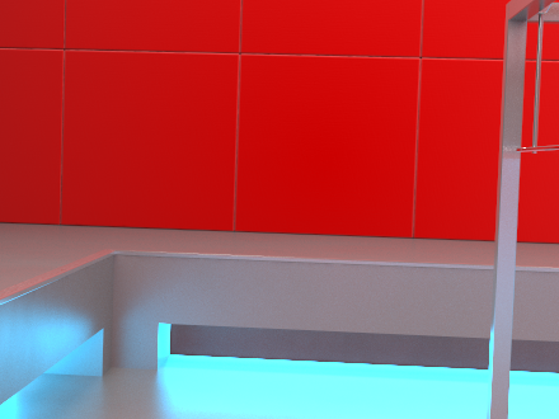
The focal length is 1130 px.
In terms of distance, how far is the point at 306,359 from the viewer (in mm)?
2580

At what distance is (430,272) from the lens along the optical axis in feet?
7.75

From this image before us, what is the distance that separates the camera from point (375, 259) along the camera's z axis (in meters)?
2.39

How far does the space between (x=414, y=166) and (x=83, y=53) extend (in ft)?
3.23

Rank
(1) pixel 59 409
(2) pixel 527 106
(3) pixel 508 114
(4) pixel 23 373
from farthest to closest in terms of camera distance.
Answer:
(2) pixel 527 106, (1) pixel 59 409, (4) pixel 23 373, (3) pixel 508 114

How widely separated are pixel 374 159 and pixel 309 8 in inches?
17.9

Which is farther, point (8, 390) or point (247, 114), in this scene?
point (247, 114)

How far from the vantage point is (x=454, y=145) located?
3143 mm

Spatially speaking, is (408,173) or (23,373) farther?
(408,173)

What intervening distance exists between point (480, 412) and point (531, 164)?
119 cm

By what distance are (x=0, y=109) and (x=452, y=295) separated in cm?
150

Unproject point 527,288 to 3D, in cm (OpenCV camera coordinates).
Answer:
(51, 16, 235)

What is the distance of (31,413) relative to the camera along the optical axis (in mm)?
1941

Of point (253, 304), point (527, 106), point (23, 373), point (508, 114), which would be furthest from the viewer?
point (527, 106)

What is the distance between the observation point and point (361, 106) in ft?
10.3

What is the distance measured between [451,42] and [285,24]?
46 centimetres

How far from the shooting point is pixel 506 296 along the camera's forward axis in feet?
5.05

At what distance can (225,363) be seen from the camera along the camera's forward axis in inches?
98.3

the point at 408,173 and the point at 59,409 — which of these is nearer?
the point at 59,409

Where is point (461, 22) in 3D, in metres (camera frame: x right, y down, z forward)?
(0.50, -0.51, 3.13)

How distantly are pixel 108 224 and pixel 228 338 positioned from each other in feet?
2.47

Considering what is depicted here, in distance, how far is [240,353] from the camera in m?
2.58

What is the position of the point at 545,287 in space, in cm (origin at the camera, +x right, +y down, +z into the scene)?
(55, 16, 235)
